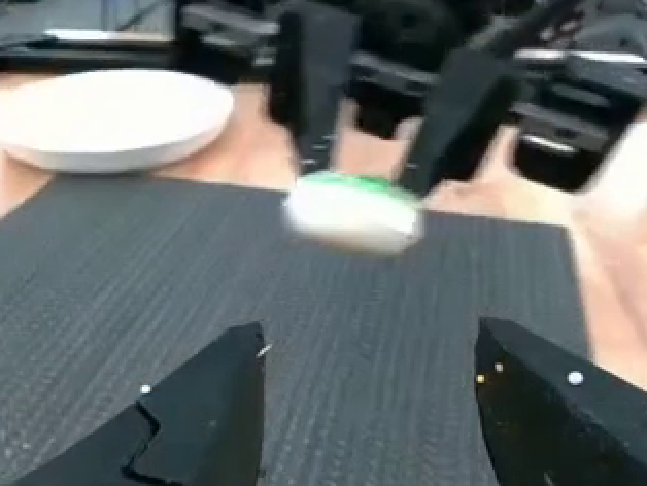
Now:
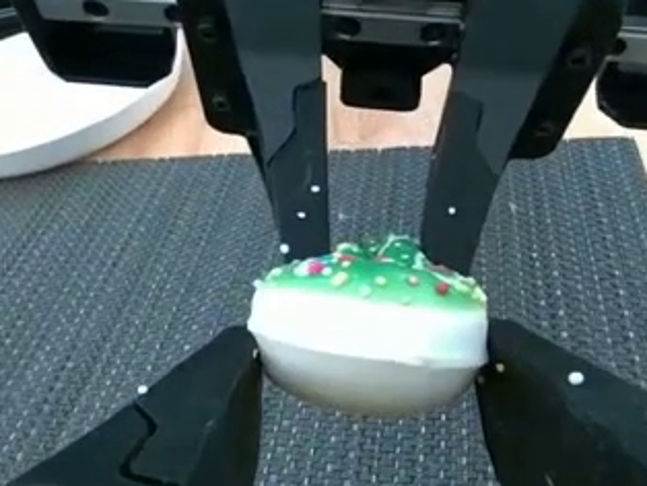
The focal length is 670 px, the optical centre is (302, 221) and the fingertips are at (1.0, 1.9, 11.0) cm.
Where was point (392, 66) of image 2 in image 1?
[385, 109]
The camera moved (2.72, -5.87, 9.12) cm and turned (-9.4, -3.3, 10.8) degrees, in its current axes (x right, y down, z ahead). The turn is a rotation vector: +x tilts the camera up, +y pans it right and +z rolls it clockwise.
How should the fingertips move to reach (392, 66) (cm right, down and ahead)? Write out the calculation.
Match in image 1: (385, 109)
Lens distortion: small
With the camera's turn undone = (385, 109) rotated by (9.4, 3.3, -10.8) degrees = (394, -27)
Parallax in y = -27 - 66 = -93 px
Pixels from centre = -27 - 221 = -248 px
Depth = (focal length · move down - pixels from centre · move ahead) / parallax = (670 · (-5.87) - (-248) · 9.12) / (-93) = (-3932.9 - (-2261.76)) / (-93) = -1671.14 / (-93) = 18.0 cm
Right of the camera = (x - centre x) · depth / focal length = (392 - 302) · 18.0 / 670 = 2.4 cm
Down from the camera = (y - centre y) · depth / focal length = (66 - 221) · 18.0 / 670 = -4.2 cm
From the fingertips = (right, down, depth) - fingertips = (2.4, -4.2, 18.0) - (1.0, 1.9, 11.0) = (1.4, -6.1, 7.0) cm
Between the fingers? no
